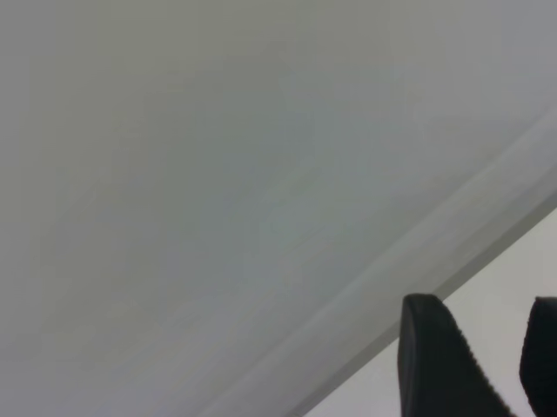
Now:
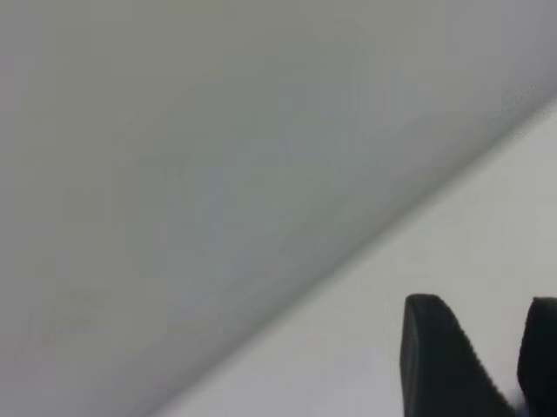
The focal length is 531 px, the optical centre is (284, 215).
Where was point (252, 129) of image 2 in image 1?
[275, 130]
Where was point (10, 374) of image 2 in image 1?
out of view
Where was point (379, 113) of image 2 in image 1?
[454, 111]
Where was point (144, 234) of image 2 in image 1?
[116, 280]
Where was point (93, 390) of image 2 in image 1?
out of view
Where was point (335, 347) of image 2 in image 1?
out of view
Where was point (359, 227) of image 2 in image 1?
[418, 264]
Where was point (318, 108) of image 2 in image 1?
[370, 102]
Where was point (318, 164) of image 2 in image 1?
[367, 181]
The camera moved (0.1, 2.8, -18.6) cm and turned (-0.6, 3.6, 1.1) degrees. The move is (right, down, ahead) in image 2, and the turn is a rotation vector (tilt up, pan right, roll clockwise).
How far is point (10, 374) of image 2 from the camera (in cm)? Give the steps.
In image 1: out of view, so can't triangulate
Depth ≈ 58.9 cm
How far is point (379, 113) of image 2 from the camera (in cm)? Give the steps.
In image 1: (454, 111)
Lens distortion: small
Corrected for the turn = (454, 111) rotated by (0.6, -3.6, -1.1) degrees = (416, 104)
Disparity in x = 416 - 379 = 37 px
Pixels from centre = 416 - 284 = 132 px
Depth = (focal length · move right - pixels from centre · move ahead) / disparity = (531 · 0.1 - 132 · (-18.6)) / 37 = (53.1 - (-2455.2)) / 37 = 2508.3 / 37 = 67.8 cm
